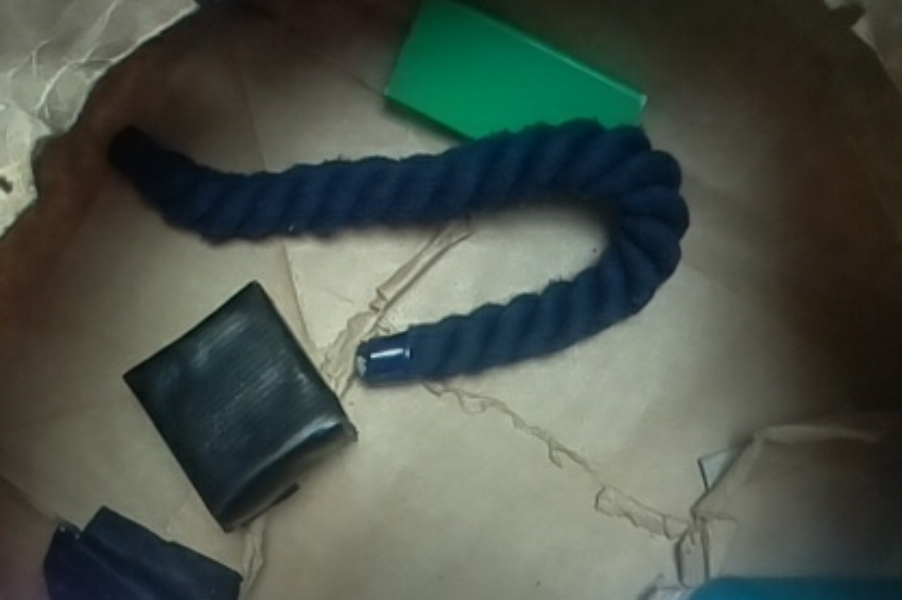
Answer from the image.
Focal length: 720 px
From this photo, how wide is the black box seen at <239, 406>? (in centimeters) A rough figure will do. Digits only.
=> 4
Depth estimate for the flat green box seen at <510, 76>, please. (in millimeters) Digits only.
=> 173
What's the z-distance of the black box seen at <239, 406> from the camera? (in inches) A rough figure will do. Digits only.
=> 7
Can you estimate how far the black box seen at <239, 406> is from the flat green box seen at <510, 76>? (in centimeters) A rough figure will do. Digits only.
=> 10
